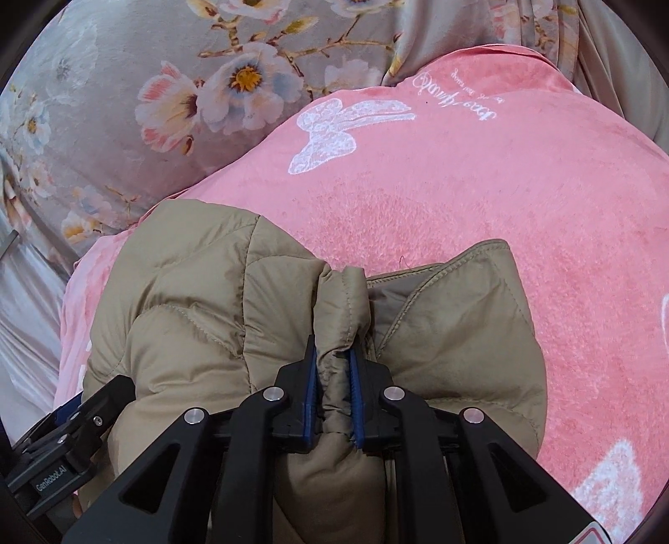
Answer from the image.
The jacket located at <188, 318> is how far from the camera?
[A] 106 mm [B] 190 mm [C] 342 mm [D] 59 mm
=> A
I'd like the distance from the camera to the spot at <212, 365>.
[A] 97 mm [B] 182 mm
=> A
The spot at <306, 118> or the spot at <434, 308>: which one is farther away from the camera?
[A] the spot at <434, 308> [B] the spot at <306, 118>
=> B
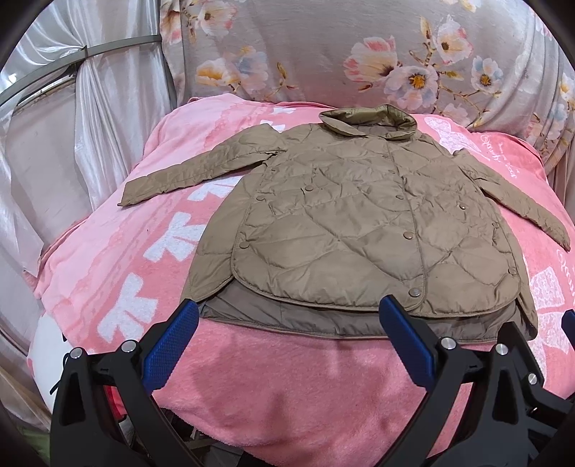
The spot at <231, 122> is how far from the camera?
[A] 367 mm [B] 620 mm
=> B
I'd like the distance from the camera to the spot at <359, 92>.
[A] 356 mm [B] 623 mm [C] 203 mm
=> B
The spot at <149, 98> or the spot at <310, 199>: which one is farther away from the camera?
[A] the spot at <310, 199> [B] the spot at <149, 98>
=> B
